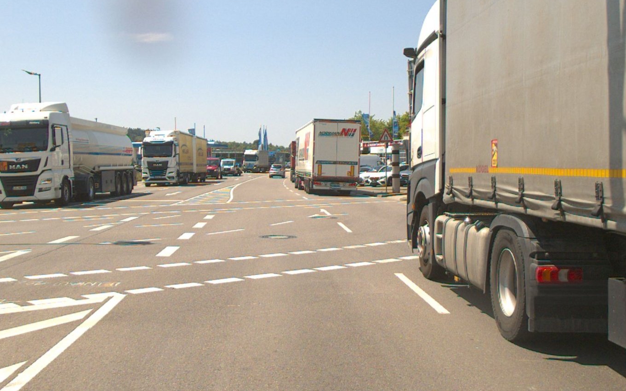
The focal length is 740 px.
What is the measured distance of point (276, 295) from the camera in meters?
8.70

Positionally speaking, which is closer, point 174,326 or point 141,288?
point 174,326

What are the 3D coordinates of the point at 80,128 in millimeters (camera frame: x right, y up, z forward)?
(-10083, 2743, 31658)

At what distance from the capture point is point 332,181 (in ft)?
129

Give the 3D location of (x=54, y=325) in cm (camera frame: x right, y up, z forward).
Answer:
(-245, -118, 699)

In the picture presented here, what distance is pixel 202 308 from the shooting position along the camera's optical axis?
7.94 meters

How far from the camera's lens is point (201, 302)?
8.26 metres

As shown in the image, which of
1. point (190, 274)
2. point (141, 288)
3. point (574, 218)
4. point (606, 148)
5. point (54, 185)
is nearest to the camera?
point (606, 148)

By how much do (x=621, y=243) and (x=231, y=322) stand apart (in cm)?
353

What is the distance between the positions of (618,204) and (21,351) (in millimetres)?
4616

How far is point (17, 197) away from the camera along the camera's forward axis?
88.7 feet

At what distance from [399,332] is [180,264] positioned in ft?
17.5

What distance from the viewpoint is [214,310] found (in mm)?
7780

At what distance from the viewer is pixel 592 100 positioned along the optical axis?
505 centimetres

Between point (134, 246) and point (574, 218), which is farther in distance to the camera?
point (134, 246)

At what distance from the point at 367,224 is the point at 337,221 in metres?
1.16

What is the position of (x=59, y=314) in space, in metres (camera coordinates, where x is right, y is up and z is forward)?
(-2.57, -1.16, 7.50)

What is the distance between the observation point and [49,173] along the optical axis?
27041 mm

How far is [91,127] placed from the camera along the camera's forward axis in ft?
109

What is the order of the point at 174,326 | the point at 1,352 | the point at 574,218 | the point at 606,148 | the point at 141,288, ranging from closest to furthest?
the point at 606,148 < the point at 574,218 < the point at 1,352 < the point at 174,326 < the point at 141,288

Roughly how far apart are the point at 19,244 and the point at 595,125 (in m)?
12.1

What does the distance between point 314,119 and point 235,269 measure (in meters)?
28.1

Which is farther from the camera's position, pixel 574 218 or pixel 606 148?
pixel 574 218
